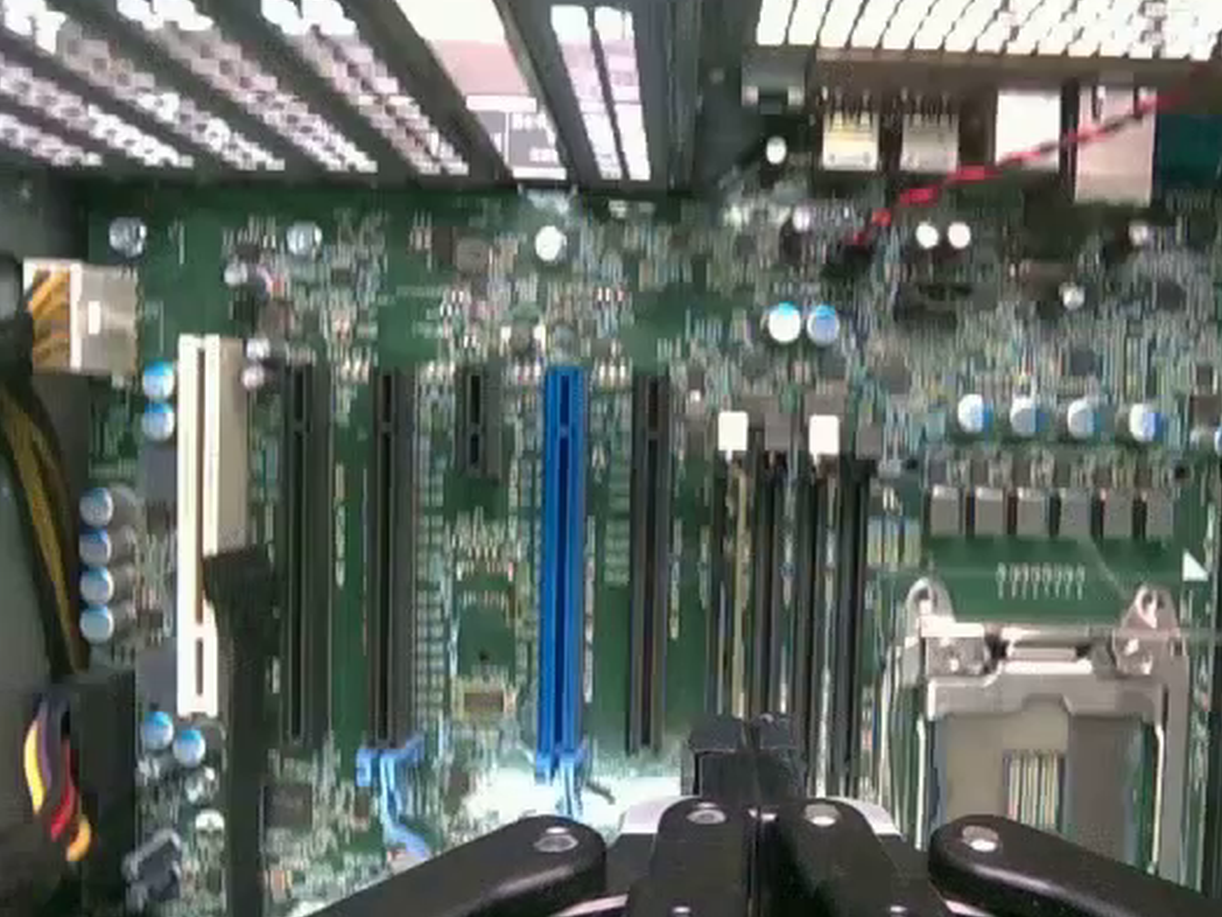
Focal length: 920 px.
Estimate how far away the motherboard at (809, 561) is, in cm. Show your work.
Physical size ≈ 26.5 cm
Opposite edges: (114, 577), (1217, 553)
Size in pixels = √((1217 - 114)² + (577 - 553)²) = 1103 px
Depth = focal length × physical size / size in pixels = 920 × 26.5 / 1103 = 22.1 cm
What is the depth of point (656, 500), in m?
0.220
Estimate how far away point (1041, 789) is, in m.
0.225
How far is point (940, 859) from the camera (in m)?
0.099
